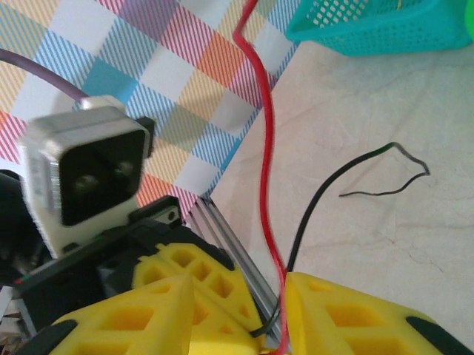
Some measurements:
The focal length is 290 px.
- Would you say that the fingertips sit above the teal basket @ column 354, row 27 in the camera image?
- no
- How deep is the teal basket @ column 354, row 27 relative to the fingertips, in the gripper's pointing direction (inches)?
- ~11.5in
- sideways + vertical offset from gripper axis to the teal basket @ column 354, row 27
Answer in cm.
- 13.1cm right, 8.1cm up
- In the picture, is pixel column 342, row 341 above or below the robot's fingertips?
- below
